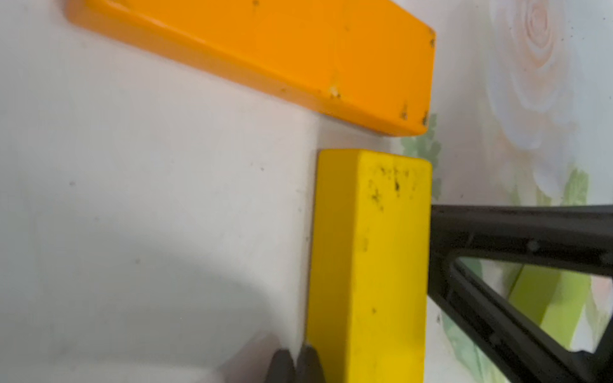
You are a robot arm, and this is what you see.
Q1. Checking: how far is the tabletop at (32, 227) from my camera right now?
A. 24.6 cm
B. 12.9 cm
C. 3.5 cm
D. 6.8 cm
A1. D. 6.8 cm

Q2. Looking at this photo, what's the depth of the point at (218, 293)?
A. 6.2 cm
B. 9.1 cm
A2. B. 9.1 cm

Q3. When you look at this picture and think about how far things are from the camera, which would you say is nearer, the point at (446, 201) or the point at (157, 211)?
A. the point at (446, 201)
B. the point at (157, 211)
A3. B. the point at (157, 211)

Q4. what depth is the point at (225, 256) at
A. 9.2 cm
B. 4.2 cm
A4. A. 9.2 cm

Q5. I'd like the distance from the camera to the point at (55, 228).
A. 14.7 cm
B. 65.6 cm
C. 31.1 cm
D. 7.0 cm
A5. D. 7.0 cm

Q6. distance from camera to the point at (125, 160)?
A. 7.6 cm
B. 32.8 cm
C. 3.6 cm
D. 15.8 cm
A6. A. 7.6 cm

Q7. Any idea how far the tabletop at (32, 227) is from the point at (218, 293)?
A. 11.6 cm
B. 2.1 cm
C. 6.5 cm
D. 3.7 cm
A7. D. 3.7 cm

